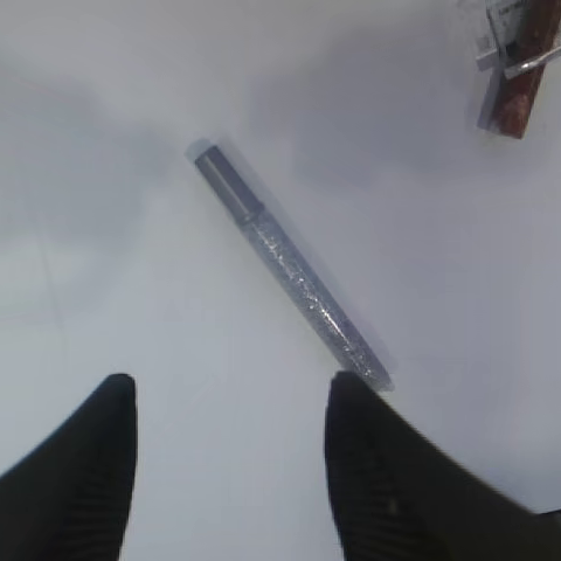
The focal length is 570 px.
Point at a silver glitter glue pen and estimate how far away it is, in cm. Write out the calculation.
Position in the image: (316, 303)
Opposite edges: (204, 152), (379, 389)
Size in the image = √((379 − 204)² + (389 − 152)²) = 295 px
Actual size ≈ 12.8 cm
Depth = focal length × actual size ÷ size in the image = 570 × 12.8 ÷ 295 = 24.7 cm
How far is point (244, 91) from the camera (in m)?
0.23
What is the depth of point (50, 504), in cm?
7.3
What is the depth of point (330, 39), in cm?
23.5
